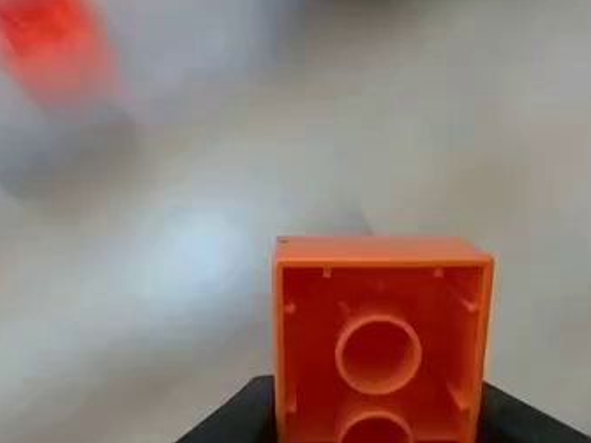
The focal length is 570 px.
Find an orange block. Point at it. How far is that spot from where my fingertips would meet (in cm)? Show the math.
Where the fingertips would meet: pixel (363, 406), depth: about 11.0 cm
Orange block: pixel (381, 299), depth: about 8.8 cm
Ahead = object depth - fingertip depth = 8.8 - 11.0 = -2.2 cm
Right of the fingertips: about 0.1 cm
Down from the fingertips: about -2.0 cm
Total distance = sqrt(ahead^2 + right^2 + down^2) = sqrt((-2.2)^2 + 0.1^2 + (-2.0)^2) = 3.0 cm
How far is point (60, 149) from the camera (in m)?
0.206
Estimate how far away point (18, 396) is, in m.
0.200
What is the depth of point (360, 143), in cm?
22.1
